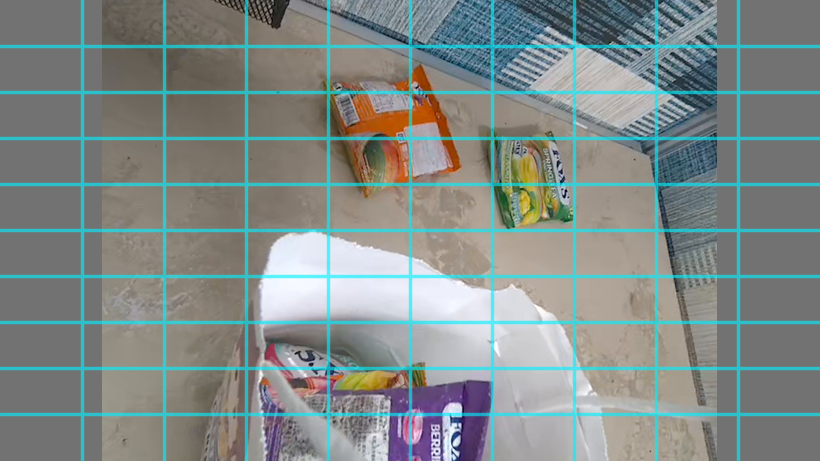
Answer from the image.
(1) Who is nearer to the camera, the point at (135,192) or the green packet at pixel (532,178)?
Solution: the point at (135,192)
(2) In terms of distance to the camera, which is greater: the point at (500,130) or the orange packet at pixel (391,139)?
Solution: the point at (500,130)
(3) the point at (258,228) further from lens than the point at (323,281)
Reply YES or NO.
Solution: YES
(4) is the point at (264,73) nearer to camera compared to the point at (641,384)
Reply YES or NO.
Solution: YES
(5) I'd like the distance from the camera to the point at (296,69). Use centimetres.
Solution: 54.3 cm
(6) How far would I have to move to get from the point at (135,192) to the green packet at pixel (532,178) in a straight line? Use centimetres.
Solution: 48.9 cm
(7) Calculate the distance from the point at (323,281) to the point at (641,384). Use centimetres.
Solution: 65.5 cm
